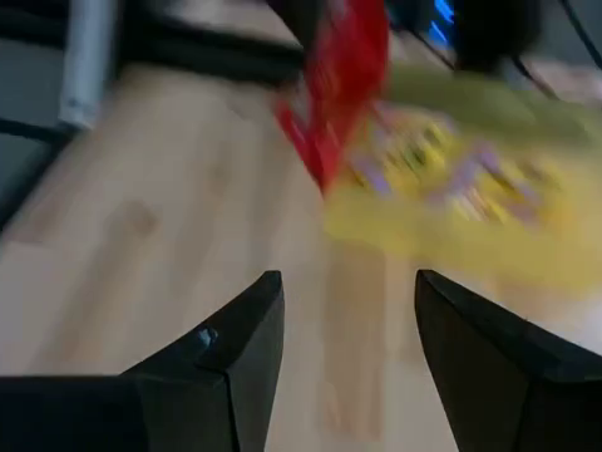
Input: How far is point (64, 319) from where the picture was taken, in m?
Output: Estimated at 0.264 meters.
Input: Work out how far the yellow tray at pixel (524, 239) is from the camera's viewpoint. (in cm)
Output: The depth is 28.6 centimeters.
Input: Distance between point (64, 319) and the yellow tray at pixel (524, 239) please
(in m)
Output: My estimate is 0.315 meters.
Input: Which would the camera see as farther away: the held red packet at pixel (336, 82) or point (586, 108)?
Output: point (586, 108)
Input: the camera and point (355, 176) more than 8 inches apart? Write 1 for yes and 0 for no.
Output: 1
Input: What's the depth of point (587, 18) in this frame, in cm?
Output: 284.3 centimeters.
